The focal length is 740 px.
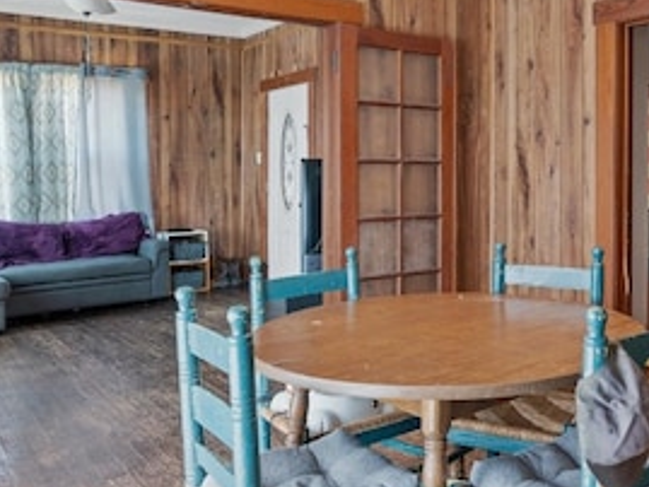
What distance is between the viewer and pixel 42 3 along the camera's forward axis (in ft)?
23.4

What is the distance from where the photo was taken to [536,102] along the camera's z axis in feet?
14.5

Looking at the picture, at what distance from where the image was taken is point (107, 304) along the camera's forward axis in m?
7.26

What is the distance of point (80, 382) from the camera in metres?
4.90

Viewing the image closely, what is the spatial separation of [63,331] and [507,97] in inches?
155

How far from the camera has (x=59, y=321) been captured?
6831 mm

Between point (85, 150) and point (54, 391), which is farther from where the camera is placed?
point (85, 150)

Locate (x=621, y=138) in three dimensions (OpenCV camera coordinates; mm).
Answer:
(1673, -589, 3909)

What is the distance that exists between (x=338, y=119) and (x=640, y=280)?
204 centimetres

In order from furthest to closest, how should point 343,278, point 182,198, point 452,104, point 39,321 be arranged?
point 182,198 → point 39,321 → point 452,104 → point 343,278

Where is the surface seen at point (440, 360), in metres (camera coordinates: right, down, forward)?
(0.28, 0.27, 1.76)

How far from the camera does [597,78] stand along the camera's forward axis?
3976mm

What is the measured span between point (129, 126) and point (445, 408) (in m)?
6.89

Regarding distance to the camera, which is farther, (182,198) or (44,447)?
(182,198)

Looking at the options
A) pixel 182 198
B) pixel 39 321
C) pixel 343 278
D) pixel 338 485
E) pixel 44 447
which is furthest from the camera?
pixel 182 198

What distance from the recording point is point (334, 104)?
419cm

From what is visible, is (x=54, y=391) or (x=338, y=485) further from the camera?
(x=54, y=391)

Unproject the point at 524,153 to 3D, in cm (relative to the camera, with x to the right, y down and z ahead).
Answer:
(128, -58, 454)

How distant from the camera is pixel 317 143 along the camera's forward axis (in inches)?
252

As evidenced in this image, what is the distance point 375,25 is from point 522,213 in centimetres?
149

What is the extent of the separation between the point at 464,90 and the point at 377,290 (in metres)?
1.42

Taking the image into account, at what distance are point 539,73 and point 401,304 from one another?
2.51m

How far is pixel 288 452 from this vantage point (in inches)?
78.5
